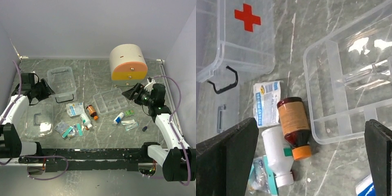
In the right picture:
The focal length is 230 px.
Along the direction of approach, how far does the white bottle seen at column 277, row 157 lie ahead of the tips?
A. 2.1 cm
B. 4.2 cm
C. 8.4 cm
C.
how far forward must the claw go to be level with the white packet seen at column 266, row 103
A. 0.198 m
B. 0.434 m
A.
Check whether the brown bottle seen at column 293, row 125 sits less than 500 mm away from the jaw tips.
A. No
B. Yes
B.
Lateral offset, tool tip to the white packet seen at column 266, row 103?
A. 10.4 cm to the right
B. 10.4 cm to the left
B.
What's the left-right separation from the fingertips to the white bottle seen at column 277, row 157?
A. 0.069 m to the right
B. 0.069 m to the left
B.
